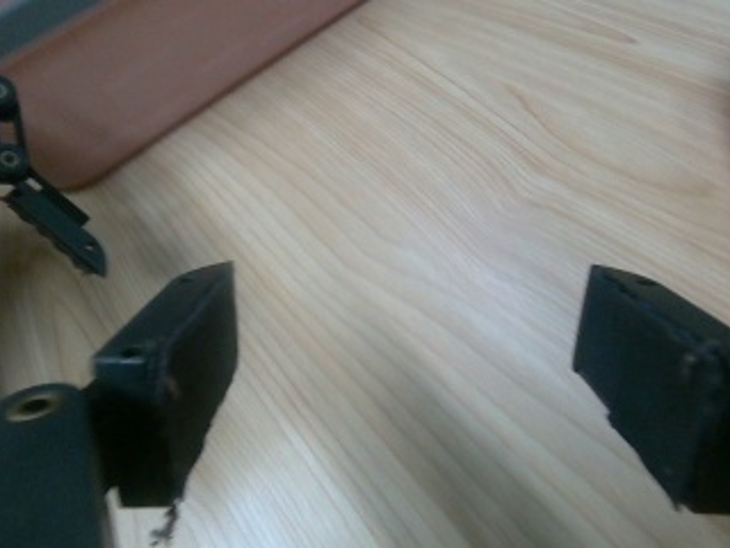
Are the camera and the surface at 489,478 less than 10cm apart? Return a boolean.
False

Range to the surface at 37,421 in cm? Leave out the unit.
6.1

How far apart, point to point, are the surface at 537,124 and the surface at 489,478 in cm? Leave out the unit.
15.0

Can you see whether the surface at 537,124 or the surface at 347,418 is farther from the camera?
surface at 537,124

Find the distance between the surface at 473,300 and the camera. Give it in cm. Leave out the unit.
17.9

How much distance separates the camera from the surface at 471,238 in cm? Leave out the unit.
19.3

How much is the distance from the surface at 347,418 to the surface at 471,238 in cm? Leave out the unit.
8.3

